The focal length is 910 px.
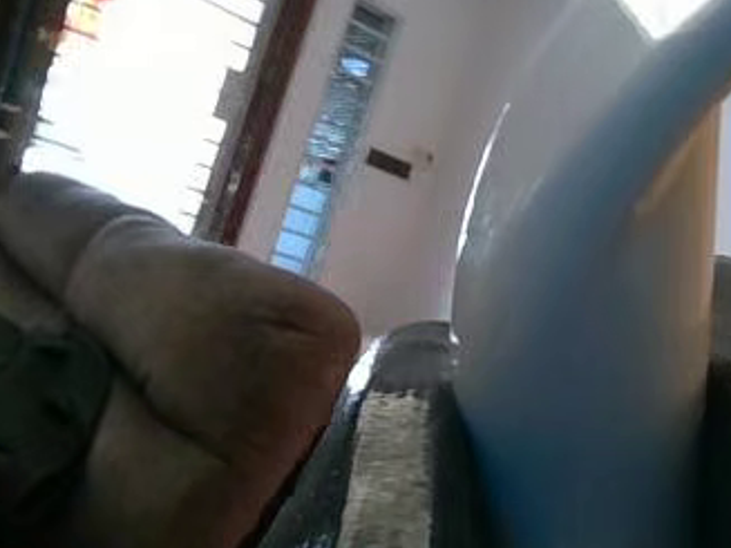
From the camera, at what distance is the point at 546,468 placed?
0.071 meters

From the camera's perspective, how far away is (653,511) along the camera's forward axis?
0.237ft

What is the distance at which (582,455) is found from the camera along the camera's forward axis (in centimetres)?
7.0

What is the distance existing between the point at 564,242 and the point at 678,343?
12 mm

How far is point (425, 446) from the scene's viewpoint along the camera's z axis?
6.8 cm

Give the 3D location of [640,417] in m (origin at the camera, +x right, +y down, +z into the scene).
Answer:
(0.021, 0.011, 0.068)

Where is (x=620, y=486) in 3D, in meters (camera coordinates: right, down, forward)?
(0.020, 0.017, 0.071)

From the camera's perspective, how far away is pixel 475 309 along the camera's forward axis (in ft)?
0.236

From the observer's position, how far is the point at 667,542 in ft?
0.245

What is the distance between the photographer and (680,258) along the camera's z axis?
64 mm

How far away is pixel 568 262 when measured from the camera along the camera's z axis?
0.064 m

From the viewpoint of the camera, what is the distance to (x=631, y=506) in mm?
72

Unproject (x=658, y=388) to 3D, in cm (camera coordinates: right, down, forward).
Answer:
(2.2, 0.9, 6.7)
